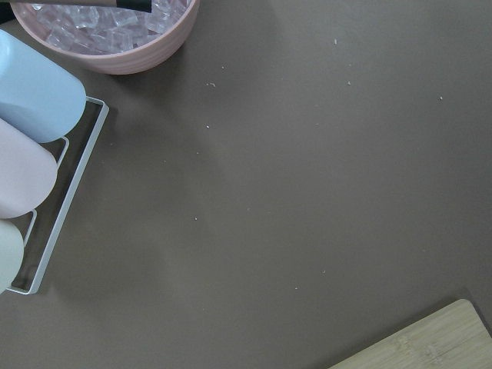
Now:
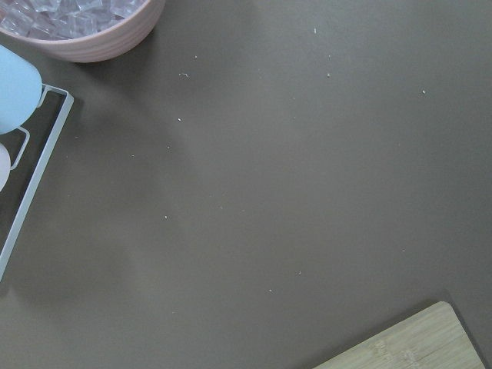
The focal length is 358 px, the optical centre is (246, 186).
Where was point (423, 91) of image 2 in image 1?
[441, 98]
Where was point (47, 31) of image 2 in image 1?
[86, 45]
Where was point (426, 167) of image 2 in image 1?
[444, 170]
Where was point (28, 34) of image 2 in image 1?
[70, 49]
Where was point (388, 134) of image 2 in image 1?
[407, 138]
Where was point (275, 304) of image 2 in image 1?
[301, 301]
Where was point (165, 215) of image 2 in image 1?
[195, 217]
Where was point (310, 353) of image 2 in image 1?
[336, 348]
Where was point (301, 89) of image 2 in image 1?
[323, 97]
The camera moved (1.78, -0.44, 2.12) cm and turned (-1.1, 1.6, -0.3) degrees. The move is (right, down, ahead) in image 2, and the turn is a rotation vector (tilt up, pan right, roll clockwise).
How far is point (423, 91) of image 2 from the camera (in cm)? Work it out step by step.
Same point in image 1: (441, 98)
Lens distortion: small
Corrected for the turn = (441, 98) rotated by (1.1, -1.6, 0.3) degrees = (430, 93)
Disparity in x = 430 − 423 = 7 px, too small to triangulate
Depth by eye ≈ 42.0 cm
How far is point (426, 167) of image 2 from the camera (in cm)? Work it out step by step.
Same point in image 1: (444, 170)
Lens distortion: small
Corrected for the turn = (444, 170) rotated by (1.1, -1.6, 0.3) degrees = (431, 164)
Disparity in x = 431 − 426 = 5 px, too small to triangulate
Depth by eye ≈ 40.2 cm
